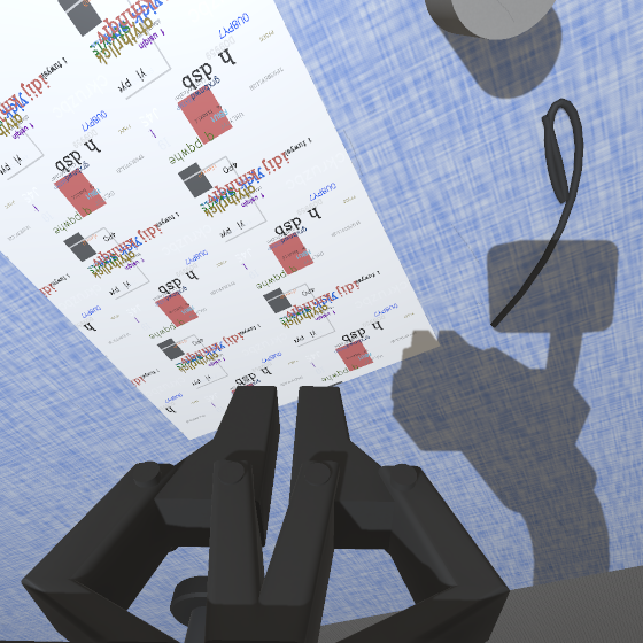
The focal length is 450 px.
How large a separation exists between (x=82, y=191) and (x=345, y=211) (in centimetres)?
14.6

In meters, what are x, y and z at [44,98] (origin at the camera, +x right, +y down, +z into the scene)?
(-0.137, -0.111, 0.224)

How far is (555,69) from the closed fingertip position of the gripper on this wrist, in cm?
20.8

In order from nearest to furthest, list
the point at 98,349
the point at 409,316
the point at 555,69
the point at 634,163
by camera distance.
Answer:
1. the point at 555,69
2. the point at 634,163
3. the point at 409,316
4. the point at 98,349

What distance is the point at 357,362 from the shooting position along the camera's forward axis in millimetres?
312

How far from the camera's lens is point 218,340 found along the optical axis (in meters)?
0.305

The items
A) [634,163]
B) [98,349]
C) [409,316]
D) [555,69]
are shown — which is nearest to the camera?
[555,69]

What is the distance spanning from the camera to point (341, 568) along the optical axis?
18.34 inches

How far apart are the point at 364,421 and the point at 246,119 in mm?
225

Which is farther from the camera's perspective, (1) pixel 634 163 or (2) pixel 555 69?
(1) pixel 634 163

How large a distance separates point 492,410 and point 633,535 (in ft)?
0.737

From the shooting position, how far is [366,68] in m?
0.213

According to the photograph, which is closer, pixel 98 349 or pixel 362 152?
pixel 362 152

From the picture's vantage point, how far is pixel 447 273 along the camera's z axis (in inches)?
10.71

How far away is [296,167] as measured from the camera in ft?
0.784

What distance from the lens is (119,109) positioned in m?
0.226

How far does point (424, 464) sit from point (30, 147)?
1.124 ft

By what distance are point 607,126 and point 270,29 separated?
0.558 ft

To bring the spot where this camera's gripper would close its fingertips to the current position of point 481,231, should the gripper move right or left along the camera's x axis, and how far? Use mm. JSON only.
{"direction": "right", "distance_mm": 98}

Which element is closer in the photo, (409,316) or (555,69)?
(555,69)

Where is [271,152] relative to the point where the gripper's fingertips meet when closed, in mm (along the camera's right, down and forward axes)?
(-18, -109, 128)

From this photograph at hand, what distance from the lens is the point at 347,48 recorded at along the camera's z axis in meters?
0.209

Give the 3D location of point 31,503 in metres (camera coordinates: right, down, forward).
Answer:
(-0.268, 0.168, 0.418)

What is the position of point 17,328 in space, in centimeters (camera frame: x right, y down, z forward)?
(-20.5, 0.5, 30.5)

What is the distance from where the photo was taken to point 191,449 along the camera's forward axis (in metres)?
0.369

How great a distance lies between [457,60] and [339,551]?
1.395ft
